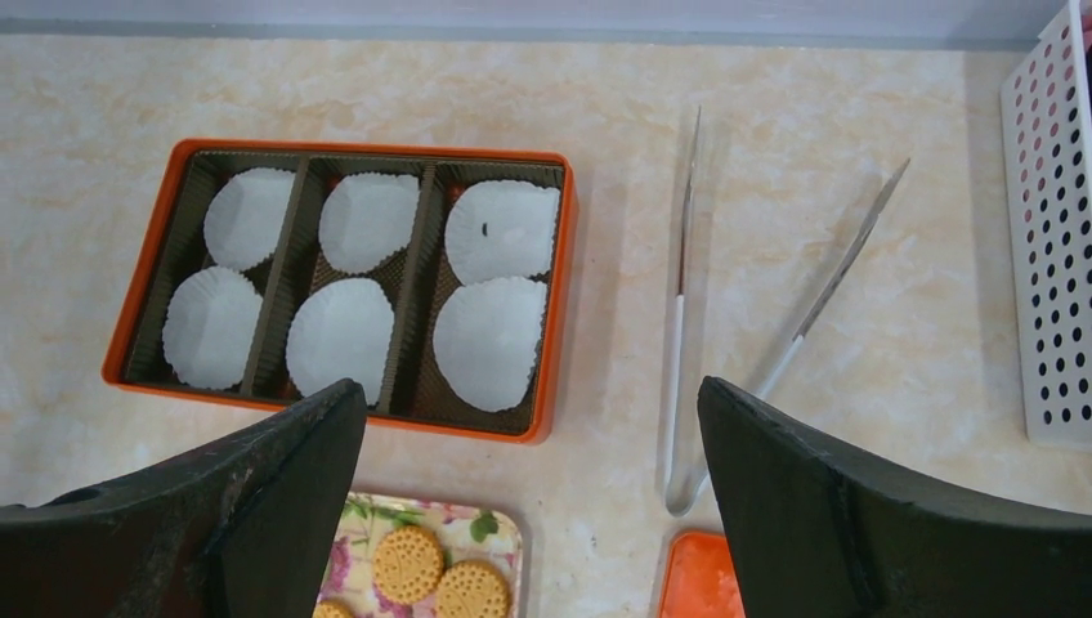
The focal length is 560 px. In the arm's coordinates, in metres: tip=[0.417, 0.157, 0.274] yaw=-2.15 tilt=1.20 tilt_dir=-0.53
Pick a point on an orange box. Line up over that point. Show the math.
Orange box: at (419, 404)
Where the gripper would land: (588, 459)
Gap right in the image ~ -0.121 m
Gap up in the image ~ 0.039 m
Image right, in the arm's axes = (cos(yaw), sin(yaw)) = (cos(-2.15), sin(-2.15)) = (-0.547, -0.837)
Image up, in the arm's axes = (-sin(yaw), cos(yaw)) = (0.837, -0.547)
Move = gap right * image right + gap up * image up = -0.121 * (-0.547, -0.837) + 0.039 * (0.837, -0.547) = (0.099, 0.080) m
Target = tip + move = (0.417, 0.157) + (0.099, 0.080) = (0.516, 0.237) m
Distance to move = sqrt(0.099**2 + 0.080**2) = 0.127 m
Lined up to begin with (within 0.02 m)? 0.127 >= 0.02, so no
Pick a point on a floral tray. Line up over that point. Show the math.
Floral tray: at (475, 531)
Where the gripper would land: (588, 459)
Gap right in the image ~ -0.078 m
Gap up in the image ~ -0.047 m
Image right, in the arm's axes = (cos(yaw), sin(yaw)) = (cos(-2.15), sin(-2.15)) = (-0.547, -0.837)
Image up, in the arm's axes = (-sin(yaw), cos(yaw)) = (0.837, -0.547)
Move = gap right * image right + gap up * image up = -0.078 * (-0.547, -0.837) + (-0.047) * (0.837, -0.547) = (0.003, 0.091) m
Target = tip + move = (0.417, 0.157) + (0.003, 0.091) = (0.420, 0.248) m
Distance to move = sqrt(0.003**2 + 0.091**2) = 0.091 m
Lined up to begin with (within 0.02 m)? 0.091 >= 0.02, so no
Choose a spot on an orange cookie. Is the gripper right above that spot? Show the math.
Orange cookie: at (407, 560)
Where the gripper would land: (588, 459)
Gap right in the image ~ -0.122 m
Gap up in the image ~ -0.065 m
Image right, in the arm's axes = (cos(yaw), sin(yaw)) = (cos(-2.15), sin(-2.15)) = (-0.547, -0.837)
Image up, in the arm's axes = (-sin(yaw), cos(yaw)) = (0.837, -0.547)
Move = gap right * image right + gap up * image up = -0.122 * (-0.547, -0.837) + (-0.065) * (0.837, -0.547) = (0.012, 0.138) m
Target = tip + move = (0.417, 0.157) + (0.012, 0.138) = (0.429, 0.295) m
Distance to move = sqrt(0.012**2 + 0.138**2) = 0.139 m
Lined up (within 0.02 m)? 0.139 >= 0.02, so no
